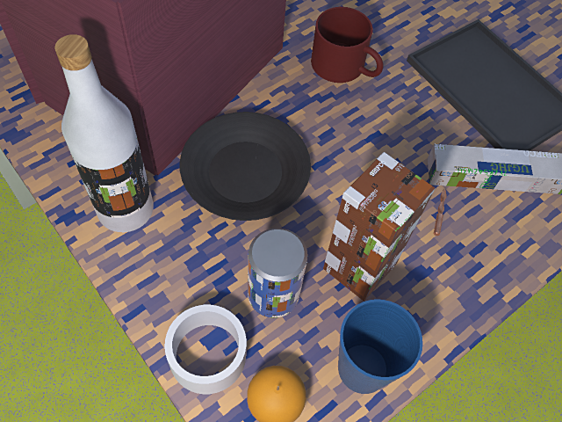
Find which of the mug at pixel [343, 33] and the spot at pixel [95, 58] lies farther from the camera.
mug at pixel [343, 33]
Of the box at pixel [375, 224] and the plate at pixel [245, 166], which is a longer way from the camera?
plate
Say whether the spot at pixel [284, 388] is located less than 36 centimeters from the camera that shot this.
nope
What's the spatial distance between the box at pixel [375, 224] and the plate at pixel [245, 166]? Give it in cm.
29.0
Tell me which of the spot at pixel [363, 363] and the spot at pixel [289, 11] sits nearer to the lens.
spot at pixel [363, 363]
From the camera's point of view, is the spot at pixel [360, 381] more than 100 centimeters away?
nope
Compute the norm of the vector from the spot at pixel [284, 388] to the mug at pixel [343, 33]. Give it in cm.
58.4
Out of the spot at pixel [10, 266] and the spot at pixel [371, 345], which one is the farther away?
spot at pixel [10, 266]
